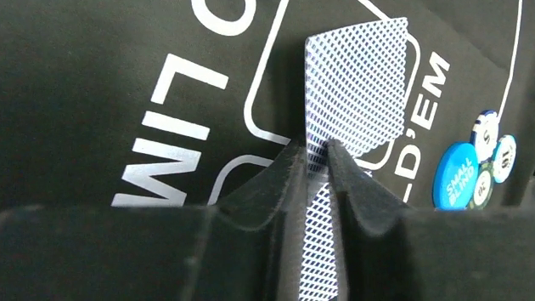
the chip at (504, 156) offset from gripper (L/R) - 15.1 centimeters right
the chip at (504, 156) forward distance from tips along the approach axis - 7.3 centimeters
